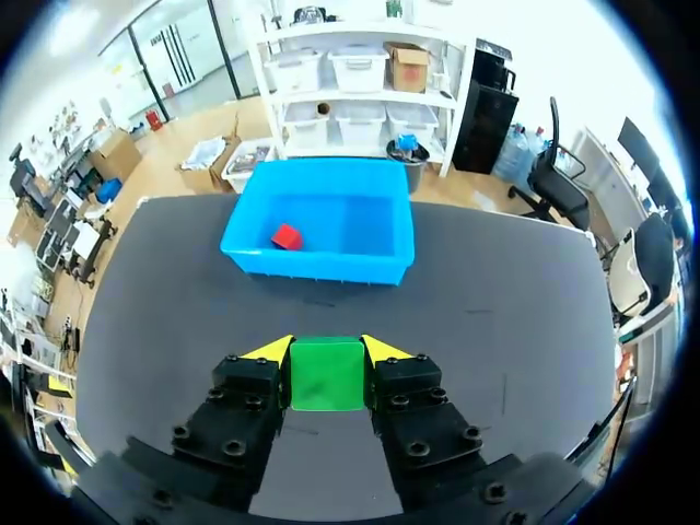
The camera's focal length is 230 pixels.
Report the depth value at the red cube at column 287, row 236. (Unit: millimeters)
It's about 303 mm away.
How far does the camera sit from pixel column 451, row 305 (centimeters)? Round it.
Roughly 27 cm.
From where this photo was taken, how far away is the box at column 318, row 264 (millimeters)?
Somewhere near 257 mm.
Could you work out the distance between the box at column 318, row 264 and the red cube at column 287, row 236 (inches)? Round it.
Around 3 in.
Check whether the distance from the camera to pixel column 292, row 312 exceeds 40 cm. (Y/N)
N
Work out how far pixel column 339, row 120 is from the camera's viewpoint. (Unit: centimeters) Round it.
Depth: 121 cm.
